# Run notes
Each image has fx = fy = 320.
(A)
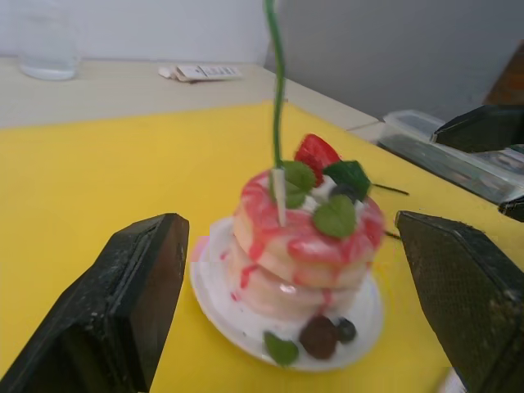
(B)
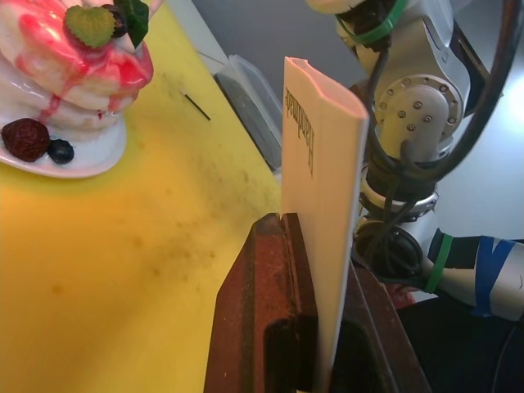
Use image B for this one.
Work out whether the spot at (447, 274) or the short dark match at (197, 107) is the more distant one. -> the short dark match at (197, 107)
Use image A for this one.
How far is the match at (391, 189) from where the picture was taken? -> 35.0 cm
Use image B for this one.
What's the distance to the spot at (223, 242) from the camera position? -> 27.1 cm
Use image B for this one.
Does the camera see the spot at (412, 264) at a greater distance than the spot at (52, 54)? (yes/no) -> yes
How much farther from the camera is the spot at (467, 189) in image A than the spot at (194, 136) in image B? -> 10.3 cm
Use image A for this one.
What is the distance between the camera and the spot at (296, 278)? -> 15.0 cm
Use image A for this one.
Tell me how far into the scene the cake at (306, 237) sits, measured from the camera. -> 14.6 cm
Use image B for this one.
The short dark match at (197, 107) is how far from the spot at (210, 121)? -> 2.3 cm
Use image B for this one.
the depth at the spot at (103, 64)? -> 14.5 cm
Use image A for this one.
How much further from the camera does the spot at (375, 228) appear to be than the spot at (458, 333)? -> 8.9 cm
